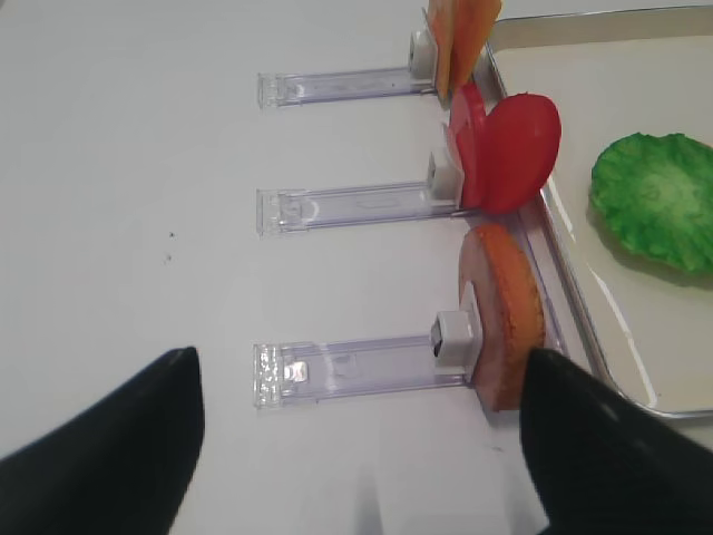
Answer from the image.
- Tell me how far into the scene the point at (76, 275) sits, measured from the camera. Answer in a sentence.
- The camera sees the point at (76, 275) at a depth of 37.2 cm.
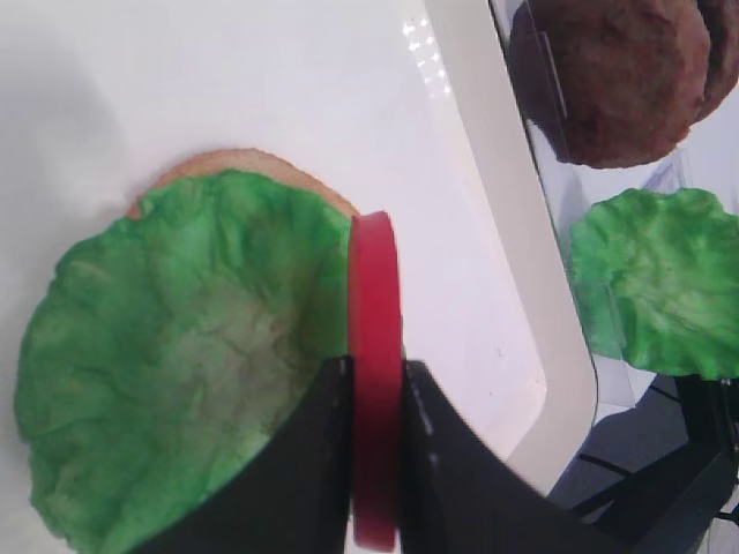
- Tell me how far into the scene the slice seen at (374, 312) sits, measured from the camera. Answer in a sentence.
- The camera sees the slice seen at (374, 312) at a depth of 9.9 cm.
